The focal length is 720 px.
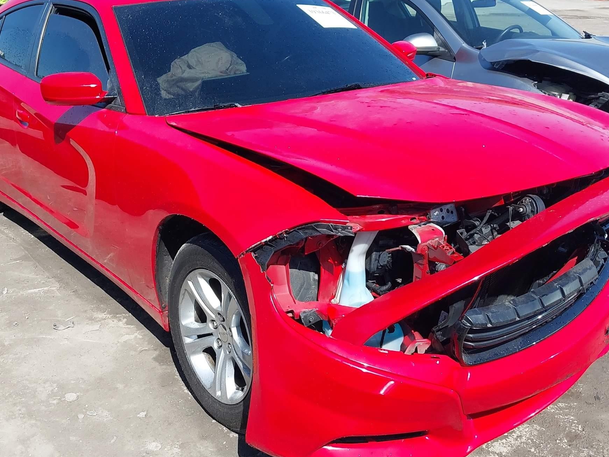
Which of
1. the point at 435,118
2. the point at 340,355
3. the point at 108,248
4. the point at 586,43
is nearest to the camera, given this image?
the point at 340,355

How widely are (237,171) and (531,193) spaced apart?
3.49 ft

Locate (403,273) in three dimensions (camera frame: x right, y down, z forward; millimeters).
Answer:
(342, 155, 2512)

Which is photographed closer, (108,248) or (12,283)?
(108,248)

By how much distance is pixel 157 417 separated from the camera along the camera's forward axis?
309 cm

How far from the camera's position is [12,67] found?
4.33 m

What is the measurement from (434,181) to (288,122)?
73 centimetres

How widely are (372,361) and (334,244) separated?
0.45 metres

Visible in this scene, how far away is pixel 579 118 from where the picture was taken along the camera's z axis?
3.09 meters

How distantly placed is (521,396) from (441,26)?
4.50 metres

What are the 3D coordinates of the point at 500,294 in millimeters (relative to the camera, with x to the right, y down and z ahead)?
(727, 244, 2728)

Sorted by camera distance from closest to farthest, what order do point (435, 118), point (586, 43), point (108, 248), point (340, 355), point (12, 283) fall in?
point (340, 355) < point (435, 118) < point (108, 248) < point (12, 283) < point (586, 43)

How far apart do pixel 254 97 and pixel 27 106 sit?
1.51m

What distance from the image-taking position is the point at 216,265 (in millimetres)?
2676

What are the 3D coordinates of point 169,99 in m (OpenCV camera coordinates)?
(-0.60, -0.58, 3.19)

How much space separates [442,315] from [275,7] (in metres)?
2.18

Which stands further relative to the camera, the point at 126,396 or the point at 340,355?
the point at 126,396

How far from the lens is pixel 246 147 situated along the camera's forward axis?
8.52 feet

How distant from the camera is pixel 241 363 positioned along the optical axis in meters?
2.80

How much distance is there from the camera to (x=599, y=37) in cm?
672

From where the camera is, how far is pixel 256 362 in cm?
250

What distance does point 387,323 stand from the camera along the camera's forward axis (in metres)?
2.22

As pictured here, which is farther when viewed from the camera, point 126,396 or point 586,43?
point 586,43
